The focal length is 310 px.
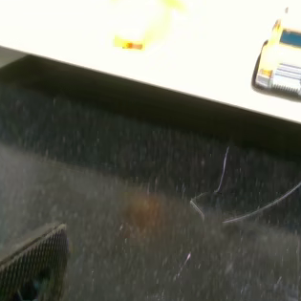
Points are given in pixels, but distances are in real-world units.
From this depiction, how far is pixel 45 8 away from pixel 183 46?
0.686 ft

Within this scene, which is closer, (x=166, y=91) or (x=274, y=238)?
(x=274, y=238)

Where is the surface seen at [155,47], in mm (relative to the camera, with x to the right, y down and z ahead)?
(6, -110, 334)

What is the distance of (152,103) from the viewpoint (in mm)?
442

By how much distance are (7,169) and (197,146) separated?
0.204m

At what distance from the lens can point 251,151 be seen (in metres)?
0.367

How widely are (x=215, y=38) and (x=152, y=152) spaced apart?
0.562ft

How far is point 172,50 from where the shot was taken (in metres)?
0.356

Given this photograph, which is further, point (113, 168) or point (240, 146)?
point (240, 146)

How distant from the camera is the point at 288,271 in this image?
0.798ft

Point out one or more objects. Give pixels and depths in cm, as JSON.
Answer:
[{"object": "yellow toy truck", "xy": [290, 54], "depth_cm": 25.5}]

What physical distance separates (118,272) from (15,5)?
1.266 ft

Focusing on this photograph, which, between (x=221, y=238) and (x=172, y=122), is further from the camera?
(x=172, y=122)

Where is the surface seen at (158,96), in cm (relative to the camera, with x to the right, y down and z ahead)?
(1.3, -8.0, 45.7)

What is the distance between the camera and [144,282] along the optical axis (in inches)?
9.36

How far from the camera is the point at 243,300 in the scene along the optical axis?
0.737ft

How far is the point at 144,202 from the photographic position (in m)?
0.303

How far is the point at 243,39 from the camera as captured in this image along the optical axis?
1.298 ft
